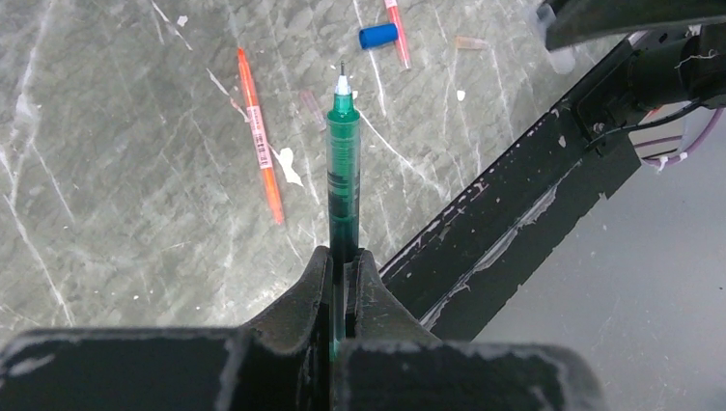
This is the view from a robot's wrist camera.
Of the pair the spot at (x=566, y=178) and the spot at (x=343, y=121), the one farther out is the spot at (x=566, y=178).
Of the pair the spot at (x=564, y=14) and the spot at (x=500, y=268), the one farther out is the spot at (x=500, y=268).
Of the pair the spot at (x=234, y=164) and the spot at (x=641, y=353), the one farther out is the spot at (x=641, y=353).
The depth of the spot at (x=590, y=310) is 45.7 centimeters.
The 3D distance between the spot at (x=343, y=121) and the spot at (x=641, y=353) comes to 54.8 centimeters.
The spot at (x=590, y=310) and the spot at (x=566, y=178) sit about 15.1 centimeters from each other.
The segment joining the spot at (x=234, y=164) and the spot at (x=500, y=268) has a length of 27.0 centimeters.
